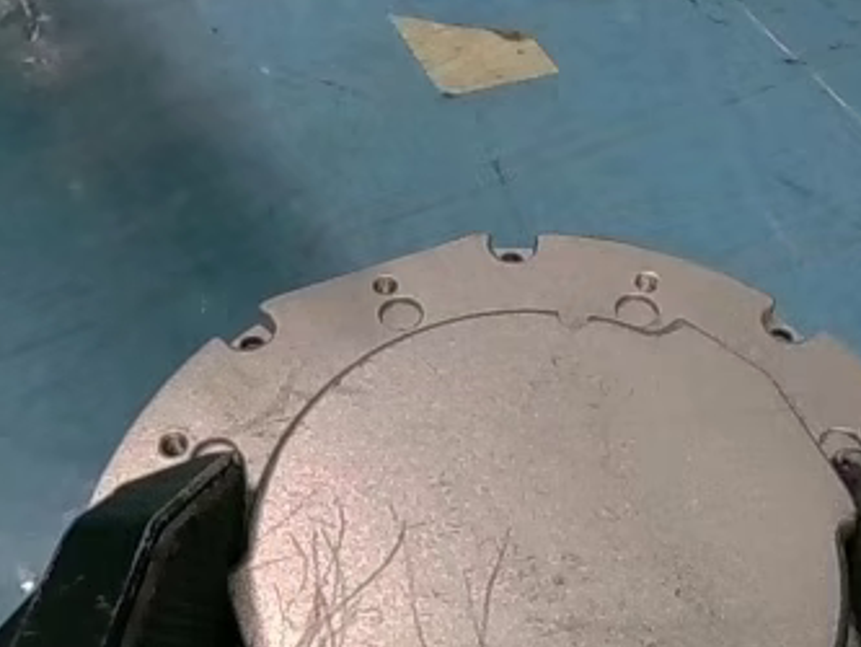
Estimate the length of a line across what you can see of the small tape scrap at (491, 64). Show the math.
True size ≈ 2.9 cm
Endpoints: (412, 52), (555, 74)
Size in the image = √((555 − 412)² + (74 − 52)²) = 145 px
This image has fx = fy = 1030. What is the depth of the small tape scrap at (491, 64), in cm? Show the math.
Distance = focal length × true size / size in the image = 1030 × 2.9 / 145 = 20.6 cm
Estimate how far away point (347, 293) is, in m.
0.12
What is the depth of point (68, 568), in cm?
7.6
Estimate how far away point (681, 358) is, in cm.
10.5
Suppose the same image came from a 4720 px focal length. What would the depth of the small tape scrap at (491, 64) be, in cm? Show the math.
Distance = focal length × true size / size in the image = 4720 × 2.9 / 145 = 94.4 cm
